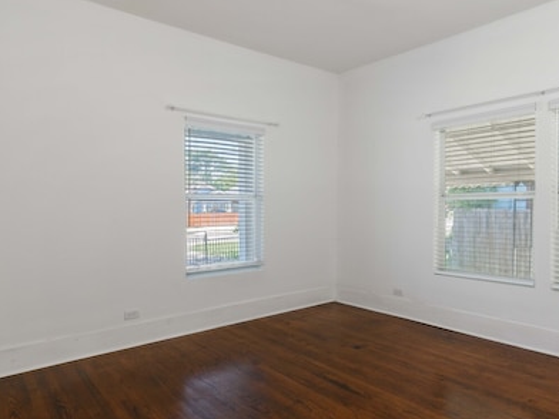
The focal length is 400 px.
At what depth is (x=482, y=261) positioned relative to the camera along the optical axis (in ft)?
12.8

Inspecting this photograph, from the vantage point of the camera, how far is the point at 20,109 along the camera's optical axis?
10.00 feet

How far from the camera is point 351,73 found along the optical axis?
5.06 metres

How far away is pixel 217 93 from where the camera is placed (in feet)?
13.5

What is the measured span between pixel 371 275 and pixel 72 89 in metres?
3.62

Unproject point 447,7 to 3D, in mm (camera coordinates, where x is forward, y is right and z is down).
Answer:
(3377, 1422, -1715)

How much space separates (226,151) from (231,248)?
104 centimetres

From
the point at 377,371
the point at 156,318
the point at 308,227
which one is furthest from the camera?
the point at 308,227

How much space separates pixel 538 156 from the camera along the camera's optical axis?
3.46 m

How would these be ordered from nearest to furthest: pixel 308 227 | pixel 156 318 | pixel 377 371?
pixel 377 371 < pixel 156 318 < pixel 308 227

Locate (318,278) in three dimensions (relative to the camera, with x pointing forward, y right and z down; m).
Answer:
(5.09, 0.49, 0.86)

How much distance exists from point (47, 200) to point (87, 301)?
0.88 meters

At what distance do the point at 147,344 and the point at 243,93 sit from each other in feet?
8.71

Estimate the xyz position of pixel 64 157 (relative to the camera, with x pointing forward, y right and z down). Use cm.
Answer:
(324, -171, -42)

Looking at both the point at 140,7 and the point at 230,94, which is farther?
the point at 230,94

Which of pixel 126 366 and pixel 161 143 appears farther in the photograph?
pixel 161 143

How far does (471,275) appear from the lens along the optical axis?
3924 mm

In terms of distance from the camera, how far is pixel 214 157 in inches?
165

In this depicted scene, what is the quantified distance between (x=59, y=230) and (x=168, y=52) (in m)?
1.88

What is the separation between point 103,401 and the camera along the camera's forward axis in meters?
2.60

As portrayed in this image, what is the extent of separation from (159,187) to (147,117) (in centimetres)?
64

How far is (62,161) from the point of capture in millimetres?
3232
